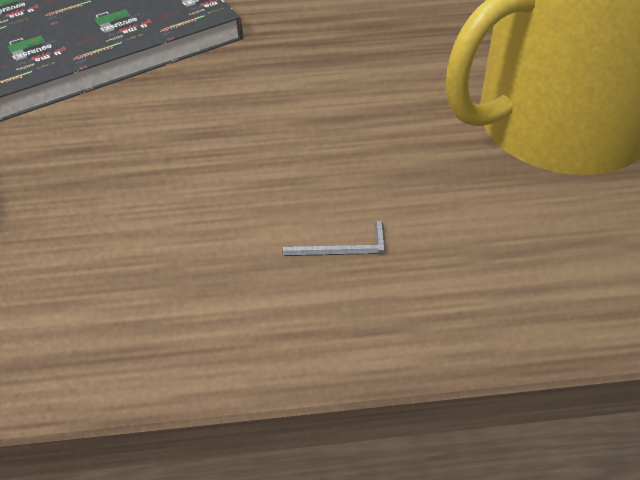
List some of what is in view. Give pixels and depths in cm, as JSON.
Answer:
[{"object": "hex key", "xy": [343, 249], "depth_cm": 33.6}]

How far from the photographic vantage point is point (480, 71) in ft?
1.397

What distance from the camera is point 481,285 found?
32.6 centimetres

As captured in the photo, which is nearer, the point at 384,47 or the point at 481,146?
the point at 481,146

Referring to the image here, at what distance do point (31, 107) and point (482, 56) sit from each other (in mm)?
248

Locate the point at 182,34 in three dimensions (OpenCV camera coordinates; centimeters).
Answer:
(-7.6, -11.4, 42.9)

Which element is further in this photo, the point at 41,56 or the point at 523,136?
the point at 41,56

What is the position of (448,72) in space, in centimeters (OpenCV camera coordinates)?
(5.5, -7.2, 33.3)

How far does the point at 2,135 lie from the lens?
39.6cm

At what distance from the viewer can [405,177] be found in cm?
37.1

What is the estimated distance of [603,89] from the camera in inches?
13.09

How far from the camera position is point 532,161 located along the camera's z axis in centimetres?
37.3

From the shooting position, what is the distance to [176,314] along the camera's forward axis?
1.045ft

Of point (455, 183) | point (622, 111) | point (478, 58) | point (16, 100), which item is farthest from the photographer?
point (478, 58)

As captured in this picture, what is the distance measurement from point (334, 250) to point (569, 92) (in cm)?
12.4

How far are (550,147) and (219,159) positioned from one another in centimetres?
15.9

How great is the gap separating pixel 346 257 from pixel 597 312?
0.107 metres

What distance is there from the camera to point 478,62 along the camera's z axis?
431 millimetres
